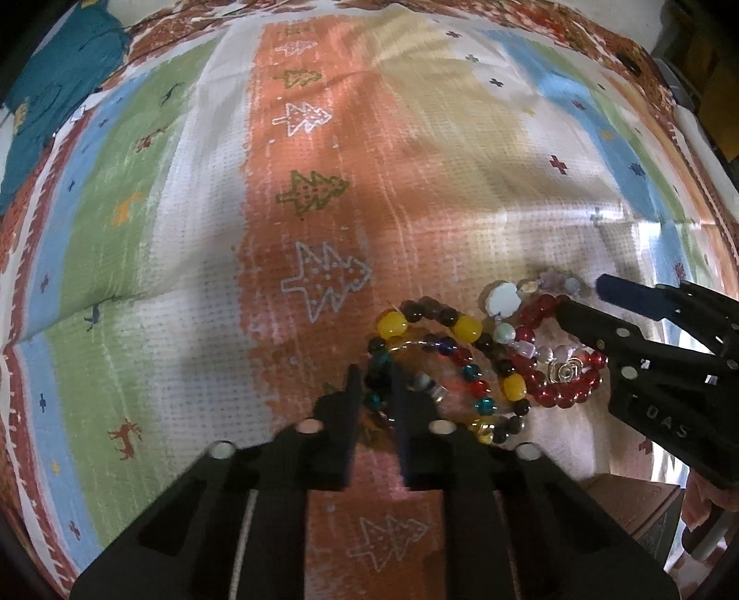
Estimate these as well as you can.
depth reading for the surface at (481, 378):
13.2 centimetres
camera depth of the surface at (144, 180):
14.6 centimetres
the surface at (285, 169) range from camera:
15.6 centimetres
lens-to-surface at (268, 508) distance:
4.5 centimetres
